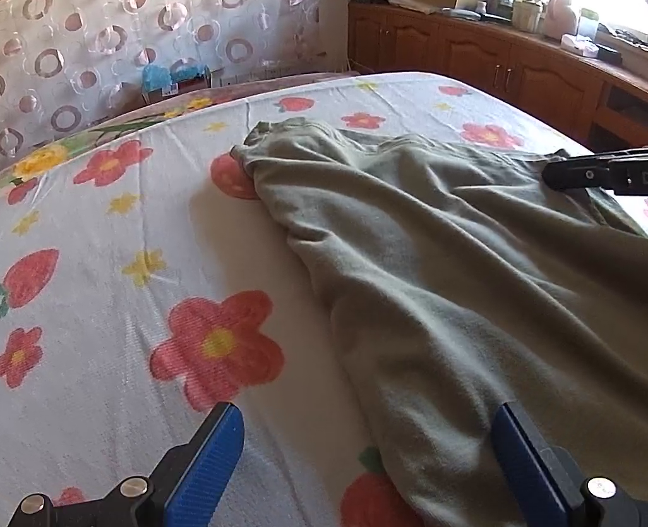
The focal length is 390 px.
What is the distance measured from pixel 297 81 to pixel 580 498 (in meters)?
1.379

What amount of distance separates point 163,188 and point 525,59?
130.4 cm

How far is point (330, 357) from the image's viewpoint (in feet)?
0.436

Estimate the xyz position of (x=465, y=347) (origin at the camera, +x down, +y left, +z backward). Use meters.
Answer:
(0.025, -0.044, -0.113)

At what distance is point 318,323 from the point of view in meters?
0.145

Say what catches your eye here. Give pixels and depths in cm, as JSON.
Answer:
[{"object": "bare floral blanket", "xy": [112, 265], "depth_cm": 17.4}, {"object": "grey-green pants", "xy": [478, 290], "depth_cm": 13.1}]

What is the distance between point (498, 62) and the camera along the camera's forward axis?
1163 millimetres

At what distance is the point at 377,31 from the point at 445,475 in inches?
77.36

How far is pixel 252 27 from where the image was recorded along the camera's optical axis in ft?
5.264

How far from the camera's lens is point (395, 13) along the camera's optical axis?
1.489m

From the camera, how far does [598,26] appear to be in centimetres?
101.3

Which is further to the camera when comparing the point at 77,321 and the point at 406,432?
the point at 77,321

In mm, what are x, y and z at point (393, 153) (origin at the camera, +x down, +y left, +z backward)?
(-58, -35, -197)

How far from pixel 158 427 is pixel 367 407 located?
0.230ft

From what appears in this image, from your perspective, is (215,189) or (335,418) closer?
(335,418)

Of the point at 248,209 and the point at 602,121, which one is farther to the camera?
the point at 602,121

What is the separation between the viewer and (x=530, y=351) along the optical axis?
0.371 ft

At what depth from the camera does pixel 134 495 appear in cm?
6.5
